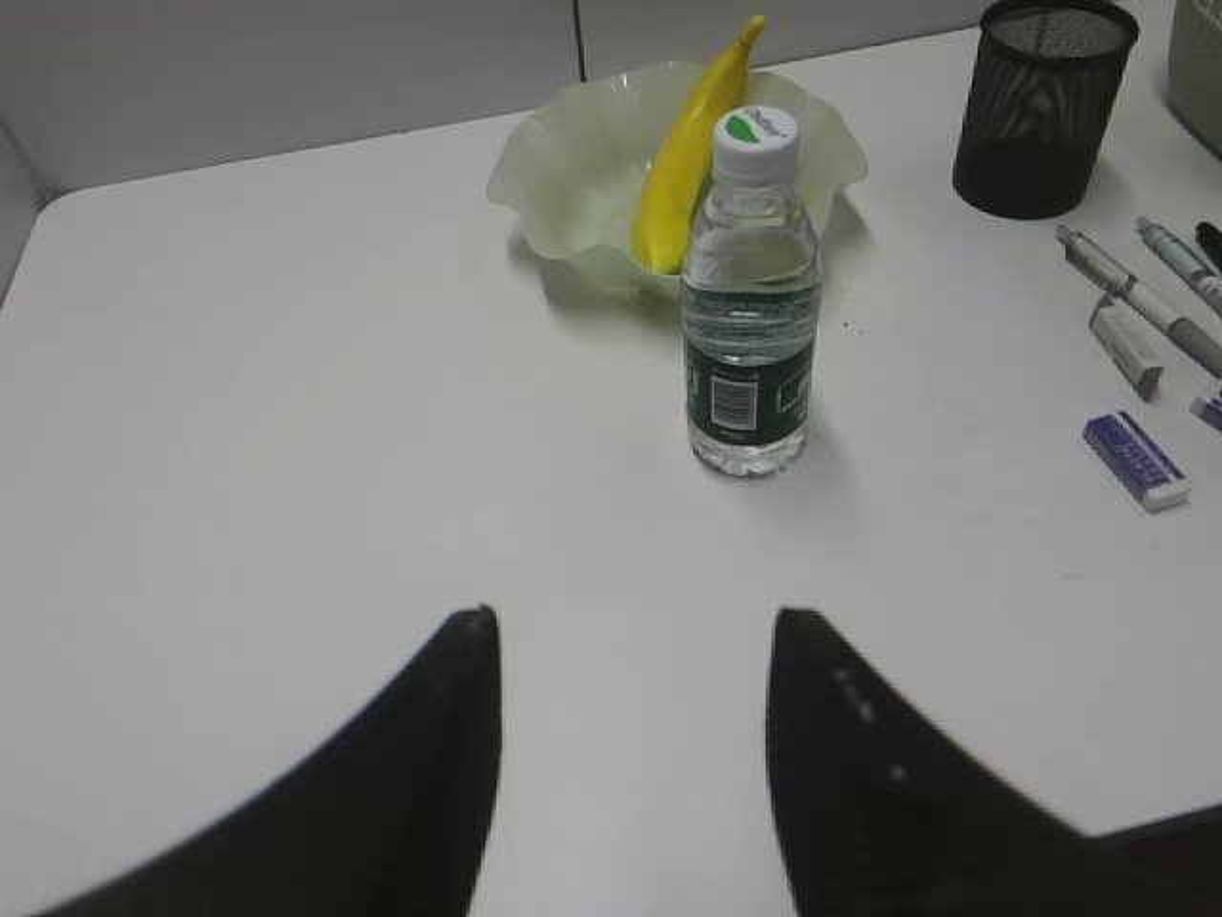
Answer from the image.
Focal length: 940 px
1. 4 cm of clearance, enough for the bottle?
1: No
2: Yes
1
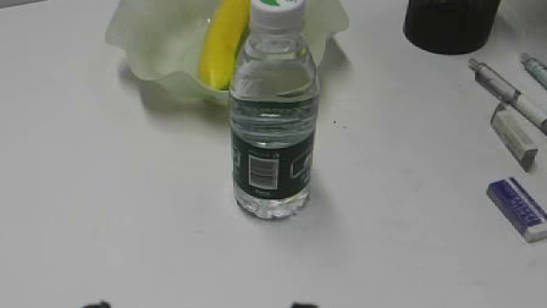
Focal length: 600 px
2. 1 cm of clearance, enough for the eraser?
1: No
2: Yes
1
